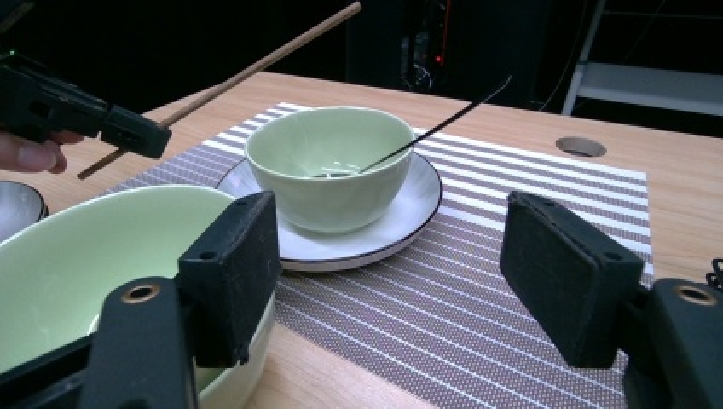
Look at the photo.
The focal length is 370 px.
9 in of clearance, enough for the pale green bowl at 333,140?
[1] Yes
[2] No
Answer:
1
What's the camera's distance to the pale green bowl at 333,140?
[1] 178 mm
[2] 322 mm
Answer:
2
